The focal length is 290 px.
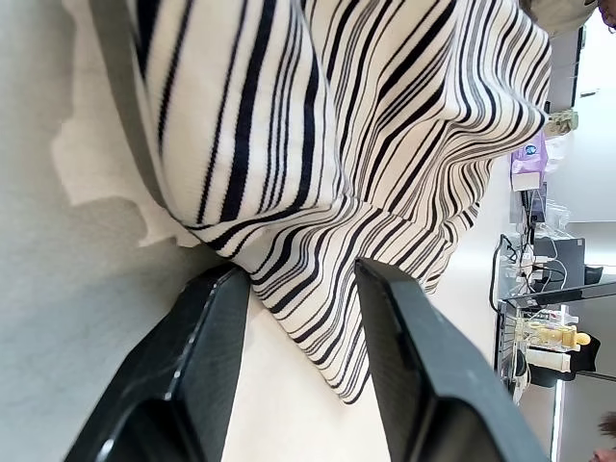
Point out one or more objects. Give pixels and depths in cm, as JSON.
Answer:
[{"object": "striped cloth", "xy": [317, 144], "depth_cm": 7.5}]

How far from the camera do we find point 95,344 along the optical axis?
7.1cm

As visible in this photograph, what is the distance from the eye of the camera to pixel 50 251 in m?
0.063

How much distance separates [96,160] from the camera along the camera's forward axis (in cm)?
6.8

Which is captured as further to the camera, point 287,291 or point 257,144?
point 287,291

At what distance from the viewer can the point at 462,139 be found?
0.143 metres

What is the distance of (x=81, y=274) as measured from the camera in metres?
0.068

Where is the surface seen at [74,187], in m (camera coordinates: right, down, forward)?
(-0.052, -0.014, 0.066)

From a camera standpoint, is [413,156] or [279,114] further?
[413,156]

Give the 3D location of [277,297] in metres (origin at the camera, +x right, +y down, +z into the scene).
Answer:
(-0.011, 0.018, 0.104)

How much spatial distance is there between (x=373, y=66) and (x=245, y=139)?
0.069m

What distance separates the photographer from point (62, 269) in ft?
0.213

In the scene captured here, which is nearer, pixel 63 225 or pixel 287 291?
pixel 63 225

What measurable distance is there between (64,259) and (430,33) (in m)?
0.126

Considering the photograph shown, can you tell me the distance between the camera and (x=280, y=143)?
0.069 m

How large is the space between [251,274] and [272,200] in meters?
0.030

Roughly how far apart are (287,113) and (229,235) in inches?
1.33

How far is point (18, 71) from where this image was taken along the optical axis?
0.056 metres
